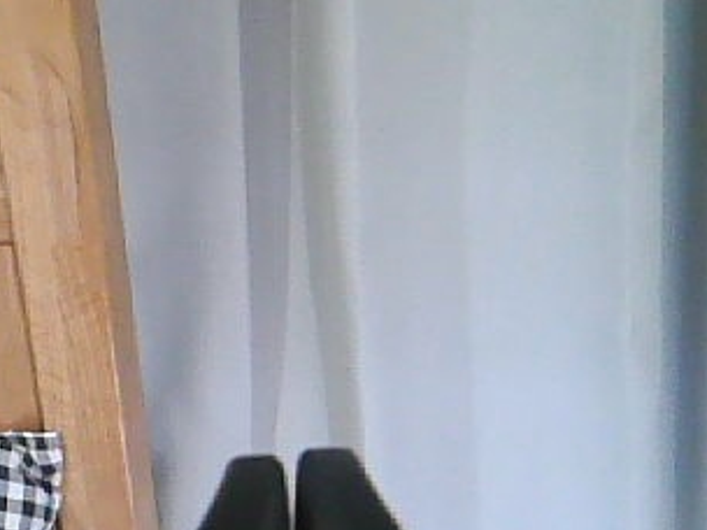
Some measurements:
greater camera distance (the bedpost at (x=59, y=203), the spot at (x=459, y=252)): The spot at (x=459, y=252).
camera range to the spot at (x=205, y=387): 0.915 m.
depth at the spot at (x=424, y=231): 0.857 m.
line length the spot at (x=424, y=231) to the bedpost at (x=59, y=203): 0.269 m.
